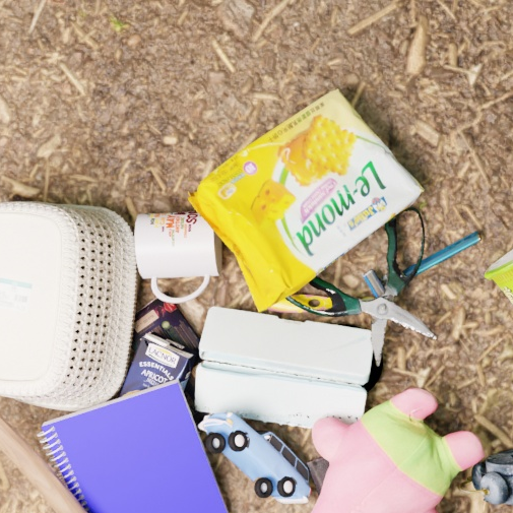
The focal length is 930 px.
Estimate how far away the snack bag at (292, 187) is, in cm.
104.2
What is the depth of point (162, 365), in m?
1.097
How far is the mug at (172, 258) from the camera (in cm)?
107.7
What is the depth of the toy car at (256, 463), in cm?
106.0
